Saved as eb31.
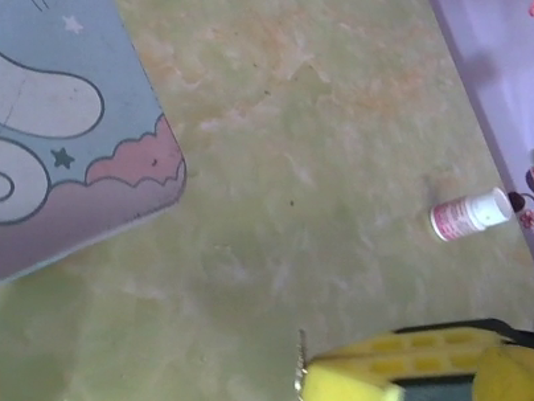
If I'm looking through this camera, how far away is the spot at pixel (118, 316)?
20.6 cm, roughly.

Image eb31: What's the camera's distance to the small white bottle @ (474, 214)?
Somewhere near 39.7 cm.

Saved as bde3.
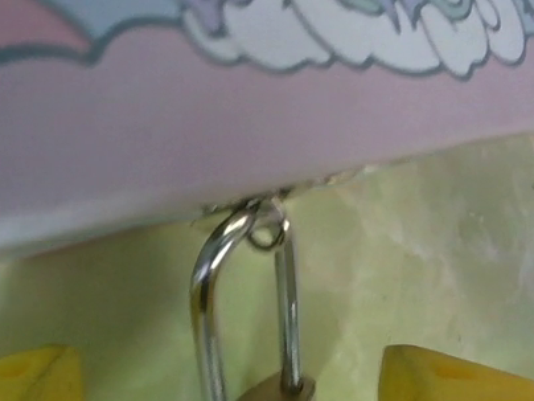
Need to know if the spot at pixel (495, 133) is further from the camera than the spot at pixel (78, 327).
No.

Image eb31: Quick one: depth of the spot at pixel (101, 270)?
It's about 20.6 cm away.

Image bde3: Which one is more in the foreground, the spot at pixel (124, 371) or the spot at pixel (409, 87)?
The spot at pixel (409, 87) is closest.

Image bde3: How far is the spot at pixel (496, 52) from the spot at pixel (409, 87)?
About 2.9 cm.

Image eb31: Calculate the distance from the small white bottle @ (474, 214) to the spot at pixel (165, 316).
That's roughly 26.6 cm.

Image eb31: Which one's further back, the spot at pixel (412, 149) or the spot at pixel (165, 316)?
The spot at pixel (412, 149) is more distant.

